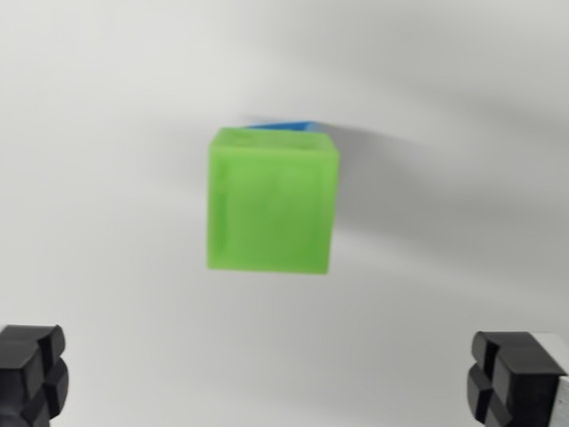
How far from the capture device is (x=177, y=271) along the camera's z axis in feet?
1.098

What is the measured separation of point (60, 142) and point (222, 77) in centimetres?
10.6

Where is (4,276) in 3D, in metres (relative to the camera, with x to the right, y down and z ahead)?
(-0.183, 0.041, 0.334)

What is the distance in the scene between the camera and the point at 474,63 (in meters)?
0.297

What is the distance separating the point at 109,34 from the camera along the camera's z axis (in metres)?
0.291

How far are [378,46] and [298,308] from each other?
0.568 feet

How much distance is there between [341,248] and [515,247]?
4.36 inches

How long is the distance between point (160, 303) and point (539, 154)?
10.14 inches

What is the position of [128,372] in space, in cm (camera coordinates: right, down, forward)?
(-10.8, 11.0, 35.6)

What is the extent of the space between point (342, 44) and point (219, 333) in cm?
20.3

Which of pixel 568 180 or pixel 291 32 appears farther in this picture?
pixel 568 180

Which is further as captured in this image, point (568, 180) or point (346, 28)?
point (568, 180)

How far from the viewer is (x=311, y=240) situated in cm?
21.5

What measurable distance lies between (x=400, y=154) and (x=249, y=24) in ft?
0.387

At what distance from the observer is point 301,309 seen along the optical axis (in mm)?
343

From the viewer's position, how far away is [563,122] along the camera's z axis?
0.308 metres

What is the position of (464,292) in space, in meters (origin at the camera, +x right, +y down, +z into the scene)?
(0.119, 0.052, 0.340)

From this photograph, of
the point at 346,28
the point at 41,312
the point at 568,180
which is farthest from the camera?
the point at 41,312

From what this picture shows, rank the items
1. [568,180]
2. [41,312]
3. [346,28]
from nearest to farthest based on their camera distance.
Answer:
[346,28]
[568,180]
[41,312]

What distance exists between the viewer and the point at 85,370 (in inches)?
13.98

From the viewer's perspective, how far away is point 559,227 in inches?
12.89

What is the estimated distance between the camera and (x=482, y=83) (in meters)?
0.300

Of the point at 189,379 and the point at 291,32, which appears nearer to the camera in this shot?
the point at 291,32
